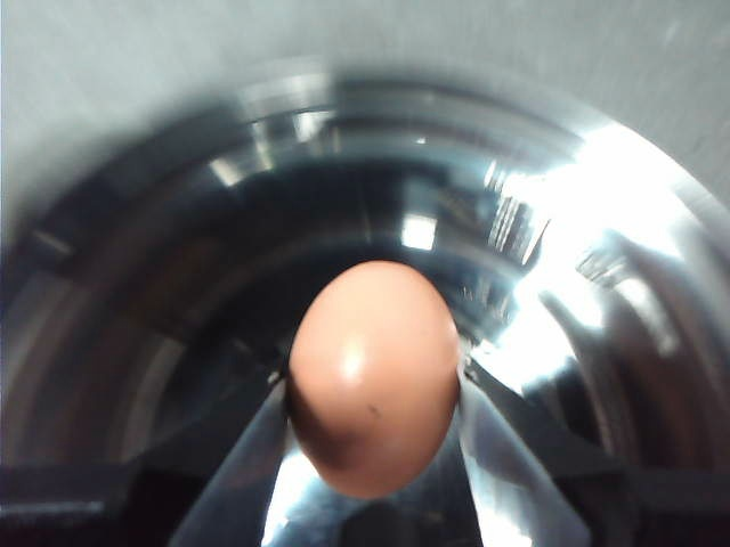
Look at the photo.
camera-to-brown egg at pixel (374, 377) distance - 10.5 centimetres
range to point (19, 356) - 15.9 centimetres
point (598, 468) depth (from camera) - 8.1 centimetres
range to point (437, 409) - 11.1 centimetres
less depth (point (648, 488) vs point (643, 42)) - Point (648, 488)
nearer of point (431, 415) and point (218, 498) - Point (218, 498)
